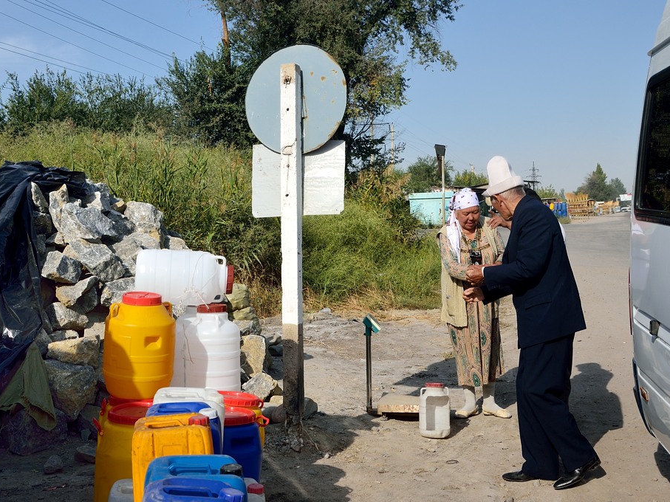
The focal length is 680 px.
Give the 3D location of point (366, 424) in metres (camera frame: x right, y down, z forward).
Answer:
(0.27, 1.50, 5.82)

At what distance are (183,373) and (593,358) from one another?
18.1 ft

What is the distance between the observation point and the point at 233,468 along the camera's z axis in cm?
244

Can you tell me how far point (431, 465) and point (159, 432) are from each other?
8.87ft

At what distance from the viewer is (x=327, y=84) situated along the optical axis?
197 inches

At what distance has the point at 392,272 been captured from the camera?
13462 mm

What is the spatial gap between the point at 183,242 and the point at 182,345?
4.08m

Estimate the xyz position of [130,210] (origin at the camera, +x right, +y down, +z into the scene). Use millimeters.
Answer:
(-2438, -480, 8089)

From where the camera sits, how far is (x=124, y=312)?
3937 mm

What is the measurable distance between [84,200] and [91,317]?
5.29ft

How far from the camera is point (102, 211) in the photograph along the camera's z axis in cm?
739

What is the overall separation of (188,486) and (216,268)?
2421 mm

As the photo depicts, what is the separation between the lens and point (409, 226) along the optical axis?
16274 millimetres

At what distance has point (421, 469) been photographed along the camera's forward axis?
4.82m

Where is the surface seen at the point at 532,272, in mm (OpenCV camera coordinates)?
(1275, 140, 4334)

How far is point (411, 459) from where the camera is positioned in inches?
198

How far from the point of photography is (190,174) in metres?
11.6

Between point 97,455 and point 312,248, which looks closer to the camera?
point 97,455

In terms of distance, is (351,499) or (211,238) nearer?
(351,499)

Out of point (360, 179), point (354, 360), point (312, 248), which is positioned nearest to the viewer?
point (354, 360)

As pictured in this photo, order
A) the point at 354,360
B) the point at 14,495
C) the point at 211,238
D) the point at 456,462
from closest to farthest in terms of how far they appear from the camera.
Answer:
the point at 14,495, the point at 456,462, the point at 354,360, the point at 211,238

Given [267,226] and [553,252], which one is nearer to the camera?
[553,252]

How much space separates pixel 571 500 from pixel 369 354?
2286mm
